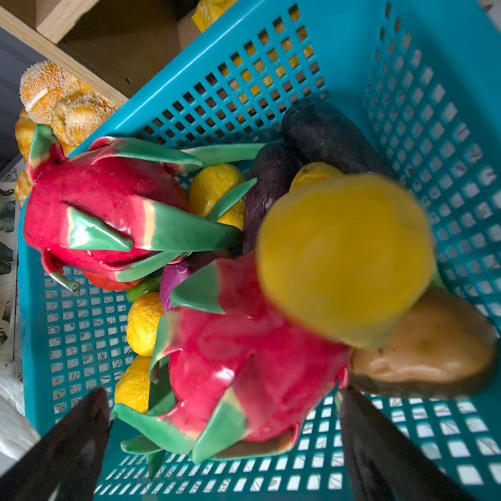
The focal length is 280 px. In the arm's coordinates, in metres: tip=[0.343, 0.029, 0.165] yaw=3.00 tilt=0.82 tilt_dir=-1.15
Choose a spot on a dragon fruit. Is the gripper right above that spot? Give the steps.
Dragon fruit: pixel (252, 369)
Spot straight below the gripper: (265, 378)
Gap right in the picture ≈ -0.005 m
Gap up in the picture ≈ 0.003 m
Picture right, in the arm's axes = (cos(yaw), sin(yaw)) = (cos(3.00), sin(3.00)) = (-0.990, 0.141)
Picture up, in the arm's axes = (-sin(yaw), cos(yaw)) = (-0.141, -0.990)
Move = gap right × picture right + gap up × picture up = -0.005 × (-0.990, 0.141) + 0.003 × (-0.141, -0.990) = (0.005, -0.004) m
Target = tip + move = (0.343, 0.029) + (0.005, -0.004) = (0.348, 0.025) m
Distance to move = √(0.005² + (-0.004)²) = 0.006 m
Lined up (within 0.02 m)? 0.006 < 0.02, so yes
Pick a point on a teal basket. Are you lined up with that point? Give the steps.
Teal basket: pixel (413, 65)
Spot straight below the gripper: (265, 378)
Gap right in the picture ≈ 0.076 m
Gap up in the picture ≈ 0.141 m
Picture right, in the arm's axes = (cos(yaw), sin(yaw)) = (cos(3.00), sin(3.00)) = (-0.990, 0.141)
Picture up, in the arm's axes = (-sin(yaw), cos(yaw)) = (-0.141, -0.990)
Move = gap right × picture right + gap up × picture up = 0.076 × (-0.990, 0.141) + 0.141 × (-0.141, -0.990) = (-0.095, -0.129) m
Target = tip + move = (0.343, 0.029) + (-0.095, -0.129) = (0.248, -0.100) m
Distance to move = √((-0.095)² + (-0.129)²) = 0.160 m
Lined up (within 0.02 m)? 0.160 ≥ 0.02, so no
